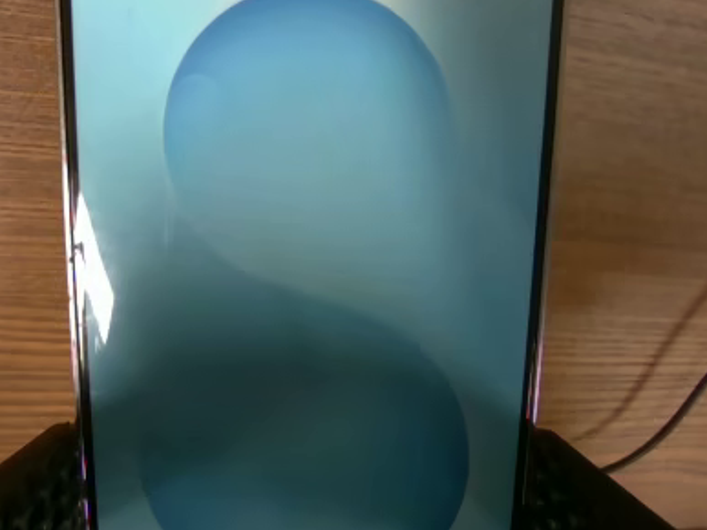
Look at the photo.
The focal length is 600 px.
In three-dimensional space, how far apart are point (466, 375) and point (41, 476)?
6.1cm
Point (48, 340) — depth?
19.7cm
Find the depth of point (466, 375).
8.9cm
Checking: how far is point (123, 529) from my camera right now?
8.3cm
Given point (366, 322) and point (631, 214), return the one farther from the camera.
Point (631, 214)
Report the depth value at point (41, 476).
7.6cm
